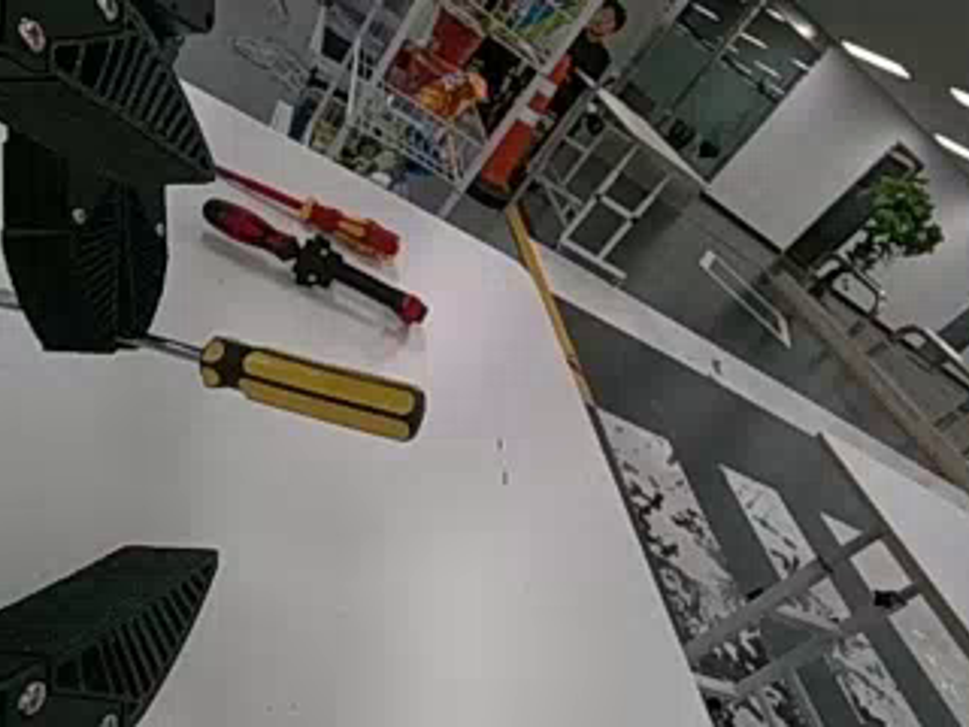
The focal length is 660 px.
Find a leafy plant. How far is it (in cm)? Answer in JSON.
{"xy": [900, 231], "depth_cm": 665.9}
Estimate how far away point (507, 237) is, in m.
3.333
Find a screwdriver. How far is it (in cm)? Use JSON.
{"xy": [352, 401], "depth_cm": 21.6}
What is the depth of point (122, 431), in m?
0.349
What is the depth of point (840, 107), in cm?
655.4
